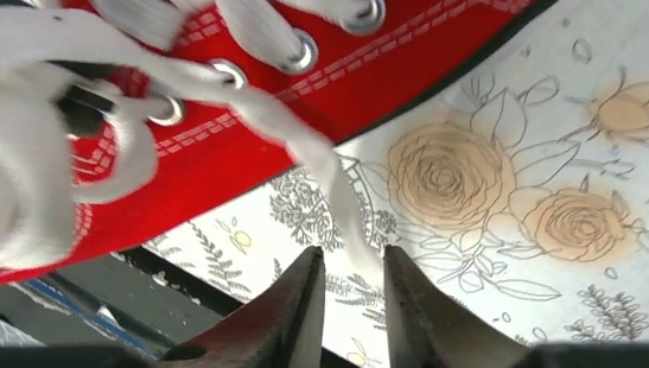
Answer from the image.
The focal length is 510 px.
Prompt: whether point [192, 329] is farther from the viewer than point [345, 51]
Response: Yes.

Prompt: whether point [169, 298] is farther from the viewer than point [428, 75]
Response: Yes.

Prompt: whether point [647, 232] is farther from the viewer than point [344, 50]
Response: Yes.

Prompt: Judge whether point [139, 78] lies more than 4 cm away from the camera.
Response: Yes.

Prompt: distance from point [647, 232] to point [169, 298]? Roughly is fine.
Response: 21 cm.

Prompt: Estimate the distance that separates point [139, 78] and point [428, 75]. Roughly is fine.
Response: 6 cm.

